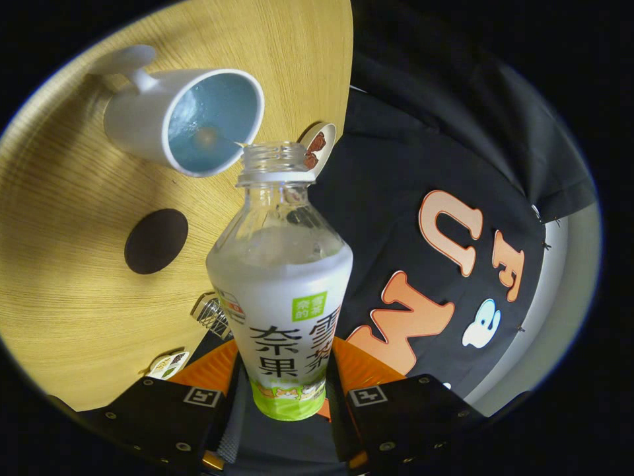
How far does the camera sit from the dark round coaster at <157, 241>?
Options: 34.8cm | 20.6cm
20.6cm
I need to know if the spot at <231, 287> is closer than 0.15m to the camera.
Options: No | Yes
Yes
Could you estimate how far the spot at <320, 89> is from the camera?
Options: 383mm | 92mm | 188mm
383mm
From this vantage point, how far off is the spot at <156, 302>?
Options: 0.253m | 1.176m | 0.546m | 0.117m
0.253m
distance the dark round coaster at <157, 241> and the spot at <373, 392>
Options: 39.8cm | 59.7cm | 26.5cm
26.5cm
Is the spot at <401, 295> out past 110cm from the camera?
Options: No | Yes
No
